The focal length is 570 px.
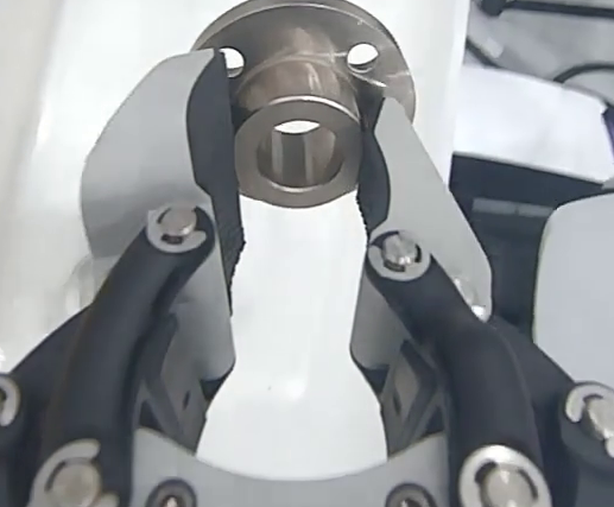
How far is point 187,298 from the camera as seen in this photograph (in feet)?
0.287

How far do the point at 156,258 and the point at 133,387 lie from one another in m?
0.018

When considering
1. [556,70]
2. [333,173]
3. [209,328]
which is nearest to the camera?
[209,328]

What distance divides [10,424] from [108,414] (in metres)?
0.013

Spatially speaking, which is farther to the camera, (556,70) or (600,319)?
(556,70)

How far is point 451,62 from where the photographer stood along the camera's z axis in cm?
36.3

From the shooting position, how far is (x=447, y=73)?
1.188 ft

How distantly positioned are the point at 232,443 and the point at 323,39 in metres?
0.267

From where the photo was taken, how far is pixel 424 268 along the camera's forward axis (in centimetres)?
9.3

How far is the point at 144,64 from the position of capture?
0.297m

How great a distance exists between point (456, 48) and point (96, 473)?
1.179ft

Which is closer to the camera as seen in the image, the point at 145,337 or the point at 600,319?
the point at 145,337

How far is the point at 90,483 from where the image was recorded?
2.56 inches

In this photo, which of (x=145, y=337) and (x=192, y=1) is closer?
(x=145, y=337)

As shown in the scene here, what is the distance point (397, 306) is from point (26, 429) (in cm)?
5.3

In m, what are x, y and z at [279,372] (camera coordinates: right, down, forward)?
(-0.015, 0.065, 0.342)

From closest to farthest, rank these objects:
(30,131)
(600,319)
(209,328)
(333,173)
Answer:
(209,328) → (333,173) → (30,131) → (600,319)

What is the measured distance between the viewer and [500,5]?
118.2 centimetres

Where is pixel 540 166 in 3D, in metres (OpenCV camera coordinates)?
(0.339, -0.123, 0.821)

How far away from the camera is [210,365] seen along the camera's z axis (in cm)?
10.3

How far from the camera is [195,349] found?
0.319 ft

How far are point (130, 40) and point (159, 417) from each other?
262 mm

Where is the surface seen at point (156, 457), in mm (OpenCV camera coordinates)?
(-17, 23, 71)
